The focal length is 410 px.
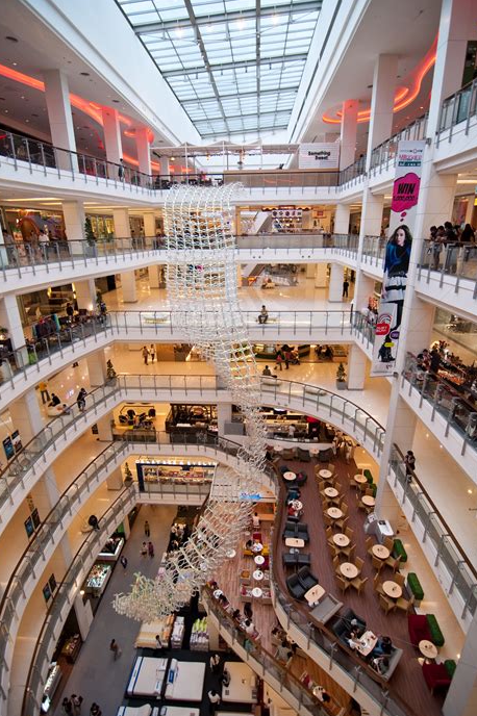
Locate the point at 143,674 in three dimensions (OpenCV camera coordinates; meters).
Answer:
(-2.95, 9.82, 12.72)

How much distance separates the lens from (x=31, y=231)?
1540cm

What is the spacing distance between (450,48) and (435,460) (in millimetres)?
9545

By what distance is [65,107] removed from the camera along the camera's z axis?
13.6 metres

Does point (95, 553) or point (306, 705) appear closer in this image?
point (306, 705)

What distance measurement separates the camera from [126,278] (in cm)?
2134

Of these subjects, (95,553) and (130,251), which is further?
(130,251)

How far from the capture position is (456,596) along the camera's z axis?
22.9 ft

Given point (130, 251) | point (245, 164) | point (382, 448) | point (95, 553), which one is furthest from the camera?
point (245, 164)

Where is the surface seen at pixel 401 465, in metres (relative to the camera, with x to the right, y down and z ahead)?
(4.00, 2.64, 10.06)

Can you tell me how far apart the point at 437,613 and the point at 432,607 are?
0.16 meters

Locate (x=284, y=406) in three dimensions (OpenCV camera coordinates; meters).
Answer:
(1.82, 1.90, 16.08)

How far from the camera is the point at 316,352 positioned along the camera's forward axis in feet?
68.0

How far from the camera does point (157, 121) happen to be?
65.9 feet

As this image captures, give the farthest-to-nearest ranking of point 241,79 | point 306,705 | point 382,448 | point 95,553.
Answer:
point 241,79, point 95,553, point 382,448, point 306,705

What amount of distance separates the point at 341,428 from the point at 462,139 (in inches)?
380

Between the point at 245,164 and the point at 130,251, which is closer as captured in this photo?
the point at 130,251

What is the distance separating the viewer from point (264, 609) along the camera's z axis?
12.5 meters

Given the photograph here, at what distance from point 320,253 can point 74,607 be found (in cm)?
1733

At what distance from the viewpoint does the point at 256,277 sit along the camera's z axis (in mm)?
25120

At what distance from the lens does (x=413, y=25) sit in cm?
1086

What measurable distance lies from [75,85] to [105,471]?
1431cm

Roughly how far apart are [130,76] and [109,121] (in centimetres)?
309
